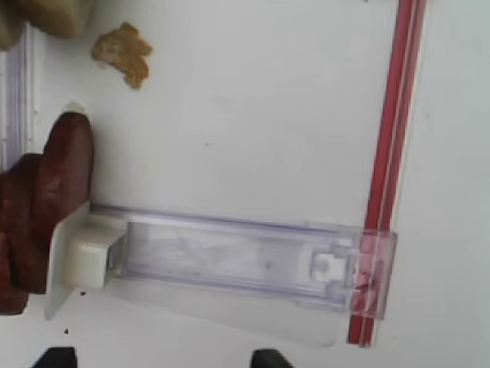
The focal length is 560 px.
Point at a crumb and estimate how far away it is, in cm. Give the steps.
Pixel: (121, 51)
Edges: (103, 34), (149, 69)
Span in the image = √((149 - 103)² + (69 - 34)²) = 58 px
Physical span ≈ 2.4 cm
Distance = focal length · physical span / span in the image = 560 · 2.4 / 58 = 23.2 cm
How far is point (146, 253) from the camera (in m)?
0.261
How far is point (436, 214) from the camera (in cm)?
23.4
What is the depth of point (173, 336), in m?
0.269
